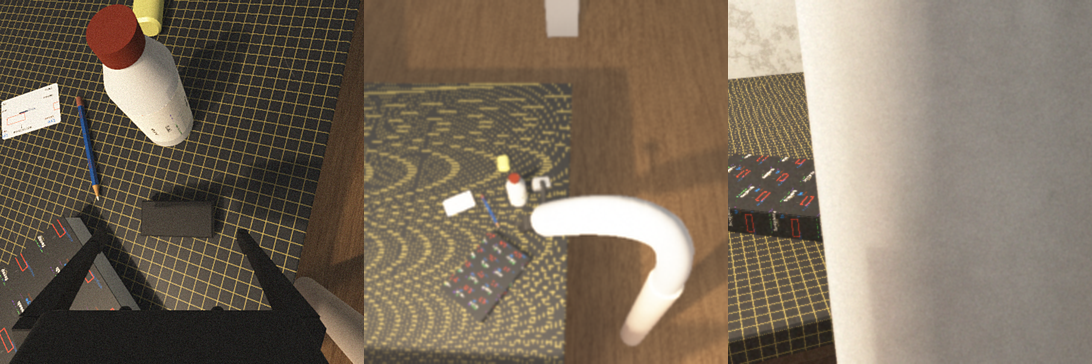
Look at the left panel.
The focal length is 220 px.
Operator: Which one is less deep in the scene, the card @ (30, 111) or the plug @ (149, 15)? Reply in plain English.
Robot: That would be the plug.
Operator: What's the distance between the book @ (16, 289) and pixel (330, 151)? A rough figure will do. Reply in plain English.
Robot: 101 cm or so.
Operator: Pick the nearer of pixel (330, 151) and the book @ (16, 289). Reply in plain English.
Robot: It's the book @ (16, 289).
